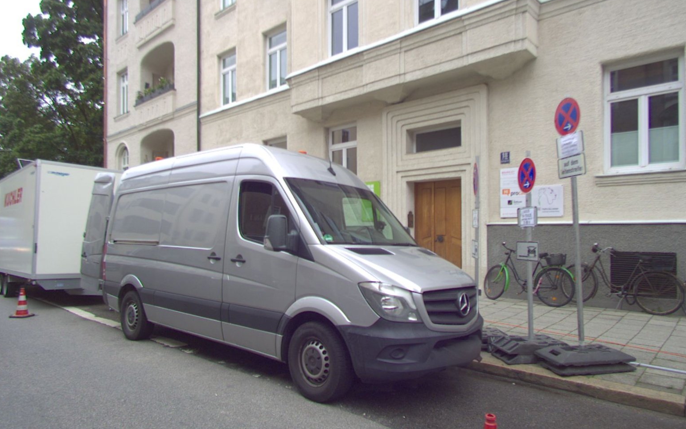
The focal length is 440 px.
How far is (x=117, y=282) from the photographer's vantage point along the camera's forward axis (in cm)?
660

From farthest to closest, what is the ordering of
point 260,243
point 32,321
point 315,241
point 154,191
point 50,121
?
point 50,121 → point 32,321 → point 154,191 → point 260,243 → point 315,241

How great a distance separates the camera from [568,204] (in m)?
8.62

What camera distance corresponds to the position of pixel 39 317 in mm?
7854

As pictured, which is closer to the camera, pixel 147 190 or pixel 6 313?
pixel 147 190

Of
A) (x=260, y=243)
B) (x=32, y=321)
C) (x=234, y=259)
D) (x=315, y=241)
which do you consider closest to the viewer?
(x=315, y=241)

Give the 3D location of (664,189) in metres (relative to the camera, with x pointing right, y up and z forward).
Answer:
(5.37, 0.40, 7.61)

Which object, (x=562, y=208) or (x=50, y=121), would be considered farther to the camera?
(x=50, y=121)

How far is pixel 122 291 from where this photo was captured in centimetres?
658

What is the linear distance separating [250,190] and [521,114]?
6.56 meters

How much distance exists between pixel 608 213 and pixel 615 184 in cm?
50

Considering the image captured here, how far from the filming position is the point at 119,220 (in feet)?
22.0

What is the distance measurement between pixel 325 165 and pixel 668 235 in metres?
6.12

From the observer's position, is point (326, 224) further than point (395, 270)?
Yes

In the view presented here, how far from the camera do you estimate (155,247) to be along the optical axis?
5882 millimetres

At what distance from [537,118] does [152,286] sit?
25.3 feet

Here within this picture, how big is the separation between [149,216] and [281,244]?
2979 millimetres

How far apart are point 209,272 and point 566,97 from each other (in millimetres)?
4346

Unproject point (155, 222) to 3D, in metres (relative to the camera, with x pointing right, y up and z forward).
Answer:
(-2.54, -0.11, 5.95)

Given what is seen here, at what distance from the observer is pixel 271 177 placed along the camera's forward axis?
15.1 feet

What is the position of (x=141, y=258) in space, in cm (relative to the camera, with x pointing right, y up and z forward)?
(-284, -60, 615)

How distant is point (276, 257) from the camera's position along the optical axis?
4.29 metres

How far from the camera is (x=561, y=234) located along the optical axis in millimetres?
8650
